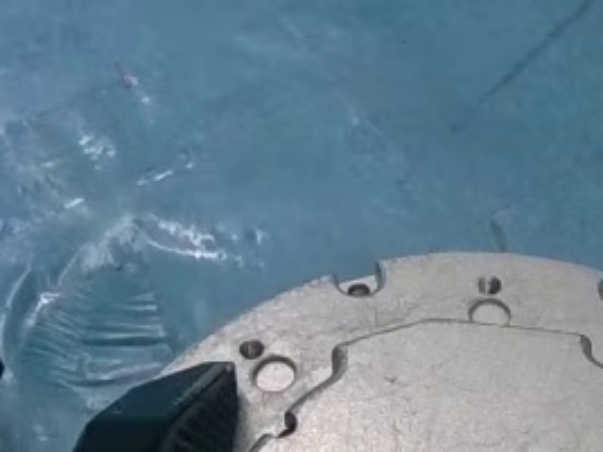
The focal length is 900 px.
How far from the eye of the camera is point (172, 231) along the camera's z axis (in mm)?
170

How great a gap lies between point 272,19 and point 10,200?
0.228 feet

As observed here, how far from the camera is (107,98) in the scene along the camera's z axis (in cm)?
19.2

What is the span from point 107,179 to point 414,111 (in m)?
0.063

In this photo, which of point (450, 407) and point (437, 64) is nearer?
point (450, 407)

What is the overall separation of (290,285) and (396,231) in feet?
0.074

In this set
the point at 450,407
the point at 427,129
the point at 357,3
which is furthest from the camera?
the point at 357,3

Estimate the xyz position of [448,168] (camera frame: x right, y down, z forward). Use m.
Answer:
(0.029, -0.011, 0.175)

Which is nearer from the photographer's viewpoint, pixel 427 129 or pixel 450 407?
pixel 450 407

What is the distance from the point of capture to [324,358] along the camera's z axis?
107 mm

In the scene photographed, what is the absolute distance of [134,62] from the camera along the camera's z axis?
19.7cm

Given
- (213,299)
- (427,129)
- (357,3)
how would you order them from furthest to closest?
(357,3) > (427,129) > (213,299)

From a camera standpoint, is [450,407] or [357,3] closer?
[450,407]

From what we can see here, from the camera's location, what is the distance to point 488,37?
0.197 metres

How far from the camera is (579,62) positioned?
0.191 metres

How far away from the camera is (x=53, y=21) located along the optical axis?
0.207m

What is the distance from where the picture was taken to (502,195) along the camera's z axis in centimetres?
17.1

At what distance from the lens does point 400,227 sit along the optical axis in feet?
0.551

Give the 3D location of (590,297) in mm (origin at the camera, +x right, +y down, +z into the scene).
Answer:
(38, 9, 113)

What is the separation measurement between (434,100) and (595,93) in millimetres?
34

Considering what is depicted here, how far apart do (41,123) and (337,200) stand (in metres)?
0.064

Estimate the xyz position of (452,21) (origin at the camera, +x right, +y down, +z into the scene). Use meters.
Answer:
(0.034, -0.045, 0.201)
